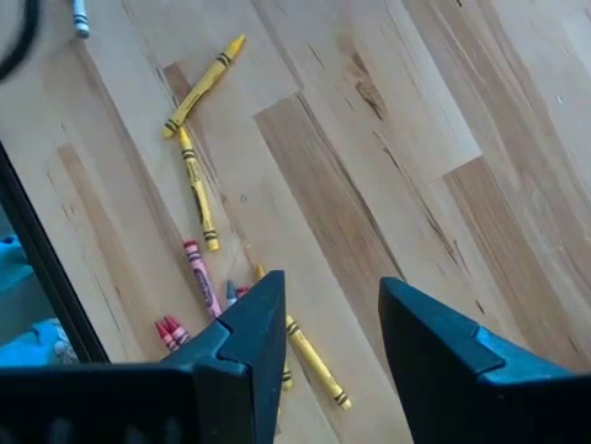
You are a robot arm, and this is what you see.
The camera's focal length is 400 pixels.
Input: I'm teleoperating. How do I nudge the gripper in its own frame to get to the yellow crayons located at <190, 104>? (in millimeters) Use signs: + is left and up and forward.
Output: [+95, +34, +211]
